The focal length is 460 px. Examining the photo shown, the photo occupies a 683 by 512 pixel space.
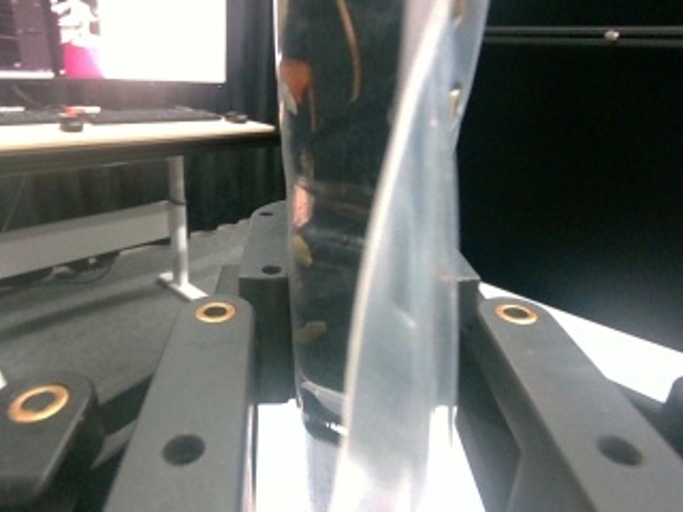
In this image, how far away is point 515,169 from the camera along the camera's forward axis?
4.021ft

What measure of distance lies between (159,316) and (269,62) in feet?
4.614

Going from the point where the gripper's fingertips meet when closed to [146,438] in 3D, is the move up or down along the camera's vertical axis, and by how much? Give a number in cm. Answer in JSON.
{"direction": "down", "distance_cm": 1.9}

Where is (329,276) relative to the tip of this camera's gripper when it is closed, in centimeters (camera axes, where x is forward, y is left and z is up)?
(-3.9, 0.3, -0.1)

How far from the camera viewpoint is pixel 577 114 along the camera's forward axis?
109.9cm

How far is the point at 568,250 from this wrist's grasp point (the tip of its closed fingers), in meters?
1.185

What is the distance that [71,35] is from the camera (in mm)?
1312

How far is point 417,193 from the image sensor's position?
6.5 cm

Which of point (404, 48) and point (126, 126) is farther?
point (126, 126)

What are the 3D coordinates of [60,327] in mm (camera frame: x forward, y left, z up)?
(1597, 1015, -259)

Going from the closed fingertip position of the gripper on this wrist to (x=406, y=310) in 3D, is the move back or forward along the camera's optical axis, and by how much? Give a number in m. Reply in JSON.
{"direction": "back", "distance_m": 0.045}

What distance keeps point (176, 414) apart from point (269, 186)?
2.661 metres

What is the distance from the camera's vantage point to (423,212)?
66mm

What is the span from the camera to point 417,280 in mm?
67

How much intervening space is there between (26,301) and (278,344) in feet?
6.698

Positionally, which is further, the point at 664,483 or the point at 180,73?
the point at 180,73

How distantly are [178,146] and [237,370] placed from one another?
1.166m

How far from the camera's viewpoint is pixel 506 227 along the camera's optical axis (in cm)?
126.5

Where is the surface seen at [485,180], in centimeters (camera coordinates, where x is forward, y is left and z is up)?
(129.2, -38.9, 20.6)

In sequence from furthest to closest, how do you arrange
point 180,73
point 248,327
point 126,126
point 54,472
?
point 180,73, point 126,126, point 248,327, point 54,472

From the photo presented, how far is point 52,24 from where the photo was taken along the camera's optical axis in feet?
4.207

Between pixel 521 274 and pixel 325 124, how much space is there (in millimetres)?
1281

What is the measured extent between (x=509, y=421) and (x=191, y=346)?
4.7 cm

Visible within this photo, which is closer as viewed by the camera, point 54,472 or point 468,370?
point 54,472

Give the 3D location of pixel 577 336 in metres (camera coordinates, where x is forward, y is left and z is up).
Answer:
(0.549, -0.269, -0.092)

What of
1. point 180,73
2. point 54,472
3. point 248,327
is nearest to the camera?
point 54,472

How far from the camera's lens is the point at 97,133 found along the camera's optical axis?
111.8cm
